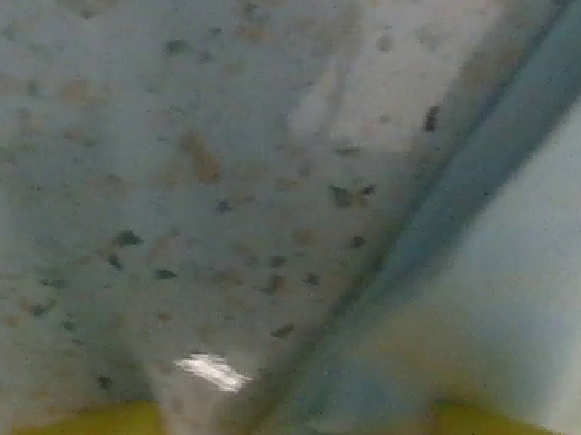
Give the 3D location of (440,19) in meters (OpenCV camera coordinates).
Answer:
(0.019, -0.025, 0.075)

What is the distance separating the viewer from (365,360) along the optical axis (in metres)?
0.09

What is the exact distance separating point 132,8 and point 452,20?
3.9 centimetres

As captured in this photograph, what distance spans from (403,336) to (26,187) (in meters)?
0.05

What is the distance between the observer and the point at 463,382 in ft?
0.28

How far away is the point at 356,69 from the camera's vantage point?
7.6cm

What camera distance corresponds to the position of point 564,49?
0.07m

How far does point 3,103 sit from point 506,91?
0.06 m

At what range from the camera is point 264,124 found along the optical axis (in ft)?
0.25

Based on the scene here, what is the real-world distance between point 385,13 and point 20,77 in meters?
0.04

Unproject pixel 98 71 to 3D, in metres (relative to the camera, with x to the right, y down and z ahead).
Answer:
(-0.023, -0.018, 0.071)

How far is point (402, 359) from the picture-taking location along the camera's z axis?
85 millimetres

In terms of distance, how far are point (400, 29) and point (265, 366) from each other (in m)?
0.05

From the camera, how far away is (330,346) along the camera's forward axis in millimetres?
88

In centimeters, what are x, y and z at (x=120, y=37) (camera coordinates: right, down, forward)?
(-2.0, -2.1, 7.0)

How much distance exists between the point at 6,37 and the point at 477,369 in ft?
0.24

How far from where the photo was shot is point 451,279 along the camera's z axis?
0.268ft

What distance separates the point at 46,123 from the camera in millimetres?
73
